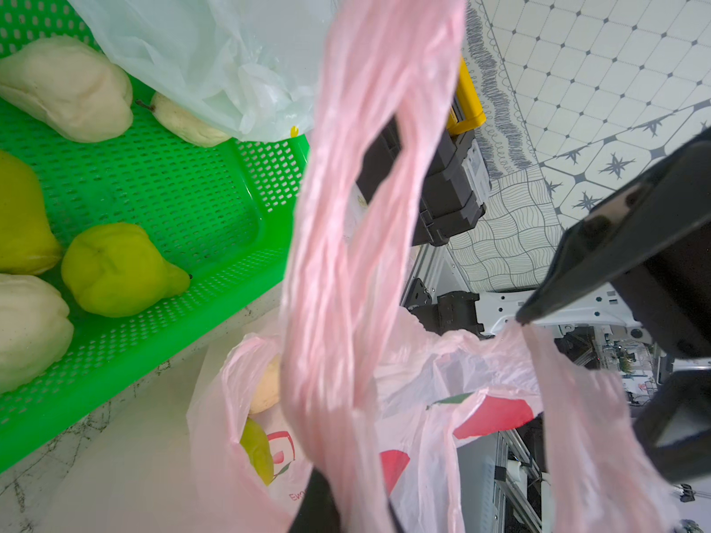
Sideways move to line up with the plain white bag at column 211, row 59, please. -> Around 11.5 centimeters left.
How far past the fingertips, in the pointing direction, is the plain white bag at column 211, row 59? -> 23.9 centimeters forward.
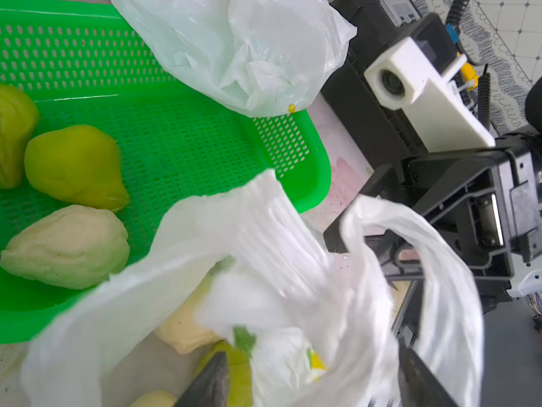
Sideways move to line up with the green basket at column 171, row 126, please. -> Around 19.1 centimeters left.
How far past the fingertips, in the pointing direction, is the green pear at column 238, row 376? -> 11.2 centimeters forward.
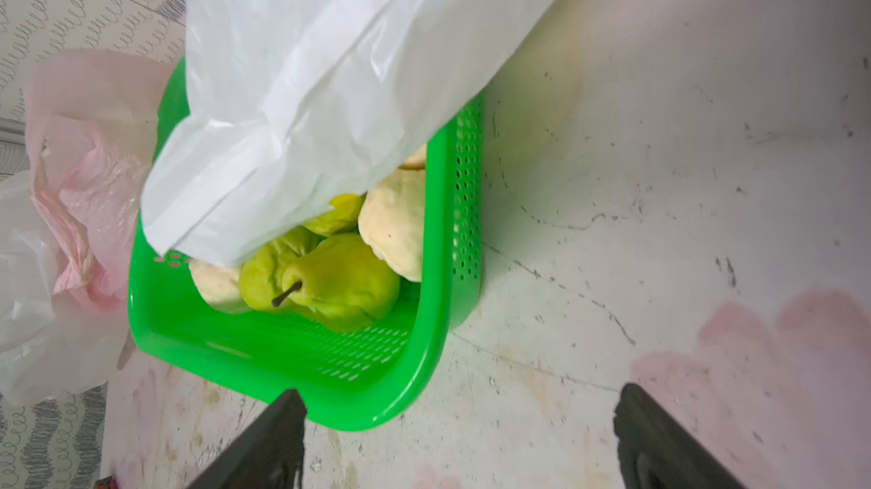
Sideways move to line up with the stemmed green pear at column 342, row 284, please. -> Around 7.4 centimeters left.
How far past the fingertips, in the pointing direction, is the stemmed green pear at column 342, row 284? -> 12.9 centimeters forward.
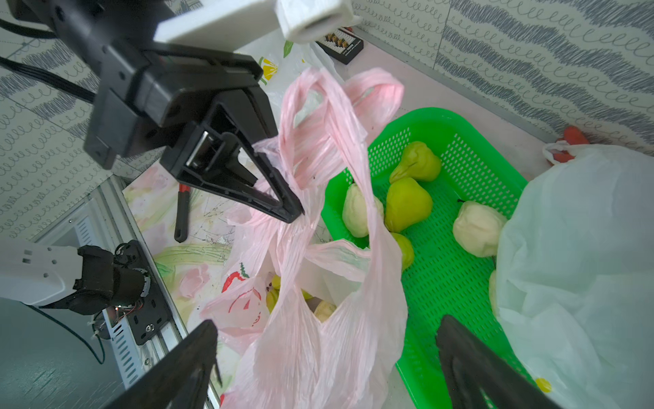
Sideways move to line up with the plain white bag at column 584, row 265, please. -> Around 28.2 centimeters right.
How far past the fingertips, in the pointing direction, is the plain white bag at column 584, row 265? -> 13.3 centimeters forward.
